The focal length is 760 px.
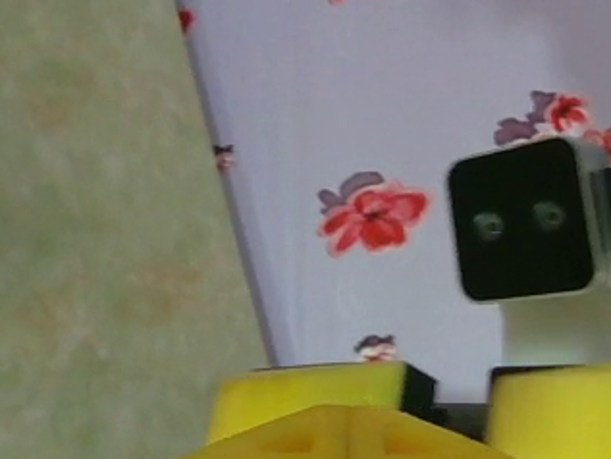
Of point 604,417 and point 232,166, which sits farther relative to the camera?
point 232,166

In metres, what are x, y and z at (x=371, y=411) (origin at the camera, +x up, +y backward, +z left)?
(-0.021, -0.090, -0.008)

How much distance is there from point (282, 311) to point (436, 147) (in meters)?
0.236

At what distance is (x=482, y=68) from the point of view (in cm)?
76.3

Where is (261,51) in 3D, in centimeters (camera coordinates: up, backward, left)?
(20.1, -84.4, 5.0)

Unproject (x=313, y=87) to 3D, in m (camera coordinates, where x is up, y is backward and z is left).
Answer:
(0.156, -0.821, -0.009)

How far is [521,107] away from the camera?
749 mm

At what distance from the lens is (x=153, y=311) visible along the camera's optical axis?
1.949 ft

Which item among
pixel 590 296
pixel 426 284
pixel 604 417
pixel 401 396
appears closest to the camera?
pixel 604 417

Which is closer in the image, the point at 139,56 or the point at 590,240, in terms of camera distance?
the point at 590,240

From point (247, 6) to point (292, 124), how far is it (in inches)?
5.93

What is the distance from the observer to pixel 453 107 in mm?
770

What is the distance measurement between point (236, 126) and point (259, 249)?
141 mm

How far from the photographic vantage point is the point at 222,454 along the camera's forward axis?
79mm

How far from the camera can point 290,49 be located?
0.833m

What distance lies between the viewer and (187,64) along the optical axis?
81.1 cm

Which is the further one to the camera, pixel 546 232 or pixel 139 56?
pixel 139 56

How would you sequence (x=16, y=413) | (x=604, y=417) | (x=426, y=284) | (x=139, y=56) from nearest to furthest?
(x=604, y=417), (x=16, y=413), (x=139, y=56), (x=426, y=284)

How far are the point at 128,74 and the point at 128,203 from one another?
13.7 cm

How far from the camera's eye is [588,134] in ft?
2.381

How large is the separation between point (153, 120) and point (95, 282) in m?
0.210

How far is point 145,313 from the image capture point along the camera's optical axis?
1.908 ft

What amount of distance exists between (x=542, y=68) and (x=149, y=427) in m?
0.499
